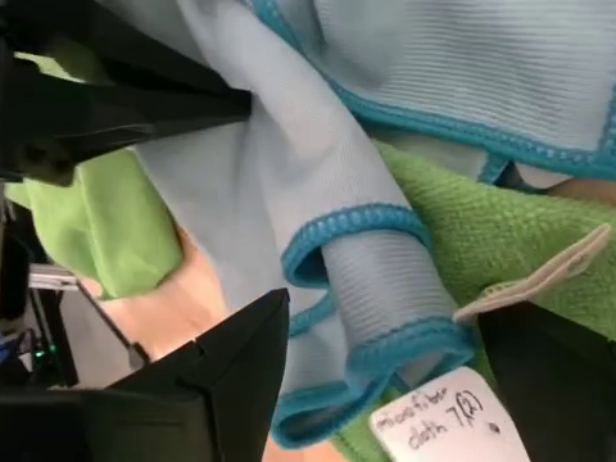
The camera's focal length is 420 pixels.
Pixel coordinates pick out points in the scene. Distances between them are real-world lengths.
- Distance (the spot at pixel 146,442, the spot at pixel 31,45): 15 cm
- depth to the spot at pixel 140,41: 14 cm
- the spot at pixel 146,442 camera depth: 5 cm
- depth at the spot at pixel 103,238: 26 cm
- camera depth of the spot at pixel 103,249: 27 cm
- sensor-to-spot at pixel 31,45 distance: 14 cm
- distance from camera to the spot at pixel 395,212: 10 cm
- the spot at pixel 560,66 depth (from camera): 8 cm
